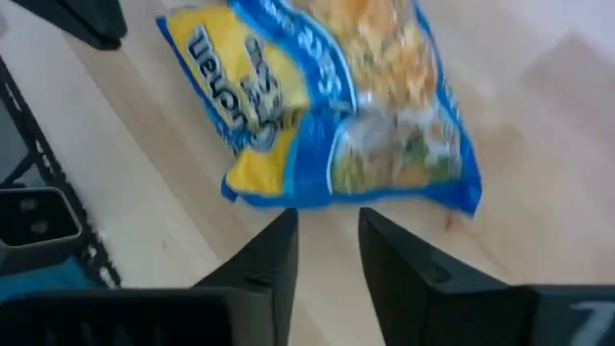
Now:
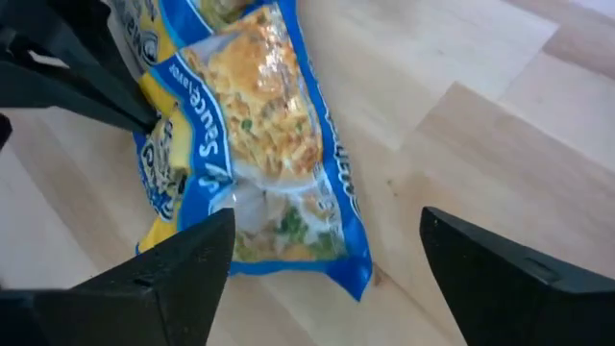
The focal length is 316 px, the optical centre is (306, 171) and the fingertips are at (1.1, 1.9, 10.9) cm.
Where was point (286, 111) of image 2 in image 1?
[405, 45]
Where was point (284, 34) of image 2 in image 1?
out of view
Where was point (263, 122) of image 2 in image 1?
[384, 56]
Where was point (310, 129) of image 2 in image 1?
[428, 60]
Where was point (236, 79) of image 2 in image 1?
[351, 14]
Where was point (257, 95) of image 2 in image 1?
[374, 31]
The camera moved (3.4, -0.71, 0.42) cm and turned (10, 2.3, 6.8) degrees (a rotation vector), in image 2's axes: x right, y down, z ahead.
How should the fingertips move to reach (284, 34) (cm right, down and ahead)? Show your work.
Match in image 1: out of view, so can't triangulate
Depth ≈ 14.8 cm
Right of the camera = (x - centre x) · depth / focal length = (284 - 306) · 14.8 / 316 = -1.0 cm
Down from the camera = (y - centre y) · depth / focal length = (34 - 171) · 14.8 / 316 = -6.4 cm
From the fingertips = (right, down, depth) - fingertips = (-1.0, -6.4, 14.8) - (1.1, 1.9, 10.9) = (-2.1, -8.3, 3.9) cm
Between the fingers? no
